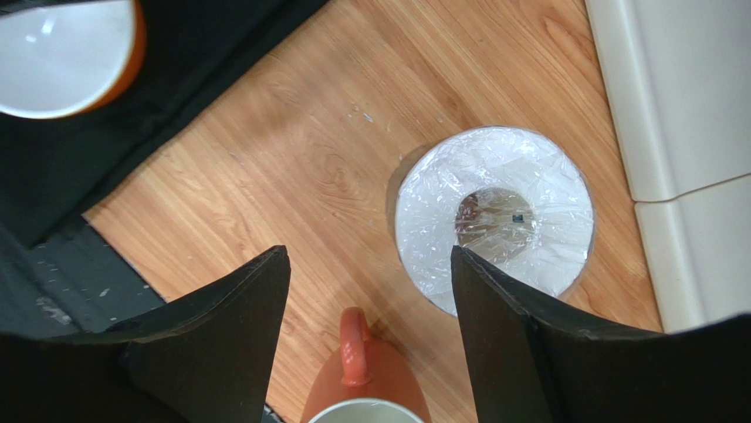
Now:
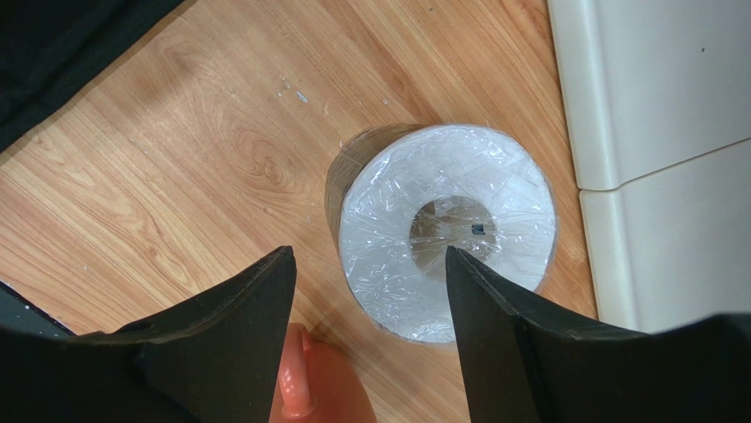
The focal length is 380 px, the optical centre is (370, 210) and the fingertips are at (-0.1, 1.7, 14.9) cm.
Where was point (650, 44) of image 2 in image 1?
[698, 58]
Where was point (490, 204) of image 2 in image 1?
[527, 195]
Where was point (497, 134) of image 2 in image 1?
[533, 134]
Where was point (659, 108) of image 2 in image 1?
[714, 120]
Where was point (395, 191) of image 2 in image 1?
[439, 183]
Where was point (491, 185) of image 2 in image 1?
[527, 177]
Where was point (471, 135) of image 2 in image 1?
[507, 133]
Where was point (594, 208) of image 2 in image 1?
[651, 220]
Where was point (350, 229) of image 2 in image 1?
[402, 221]
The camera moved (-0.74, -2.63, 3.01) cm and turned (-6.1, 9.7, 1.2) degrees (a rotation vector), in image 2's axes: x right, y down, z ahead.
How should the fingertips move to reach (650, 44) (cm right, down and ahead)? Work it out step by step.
Match in image 1: (698, 58)
Lens distortion: small
Without the rotation = (698, 58) rotated by (6.1, -9.7, -1.2) degrees = (608, 25)
Parallax in x = 608 − 650 = -42 px
Pixels from centre = 608 − 370 = 238 px
Depth = (focal length × move right − pixels from centre × move ahead) ÷ parallax = (380 × (-0.74) − 238 × 3.01) ÷ (-42) = (-281.2 − 716.38) ÷ (-42) = -997.58 ÷ (-42) = 23.8 cm
Right of the camera ≈ 17.9 cm
Down from the camera ≈ -10.5 cm
From the fingertips = (right, down, depth) − fingertips = (17.9, -10.5, 23.8) − (-0.1, 1.7, 14.9) = (18.0, -12.2, 8.9) cm
Is that point where the fingertips would close? no
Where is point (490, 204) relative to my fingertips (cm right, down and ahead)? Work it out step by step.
Match in image 1: (527, 195)
Lens distortion: small
Without the rotation = (527, 195) rotated by (6.1, -9.7, -1.2) degrees = (456, 153)
Parallax in y = 153 − 204 = -51 px
Pixels from centre = 153 − 210 = -57 px
Depth = (focal length × move down − pixels from centre × move ahead) ÷ parallax = (380 × (-2.63) − (-57) × 3.01) ÷ (-51) = (-999.4 − (-171.57)) ÷ (-51) = -827.83 ÷ (-51) = 16.2 cm
Right of the camera = (x − centre x) × depth ÷ focal length = (490 − 370) × 16.2 ÷ 380 = 5.1 cm
Down from the camera = (y − centre y) × depth ÷ focal length = (204 − 210) × 16.2 ÷ 380 = -0.3 cm
From the fingertips = (right, down, depth) − fingertips = (5.1, -0.3, 16.2) − (-0.1, 1.7, 14.9) = (5.2, -2.0, 1.3) cm
Is that point where the fingertips would close? no
